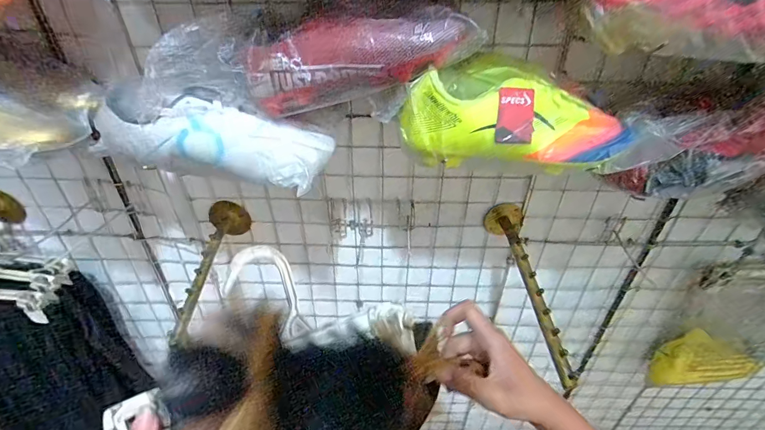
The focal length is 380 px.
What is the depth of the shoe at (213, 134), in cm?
41.9
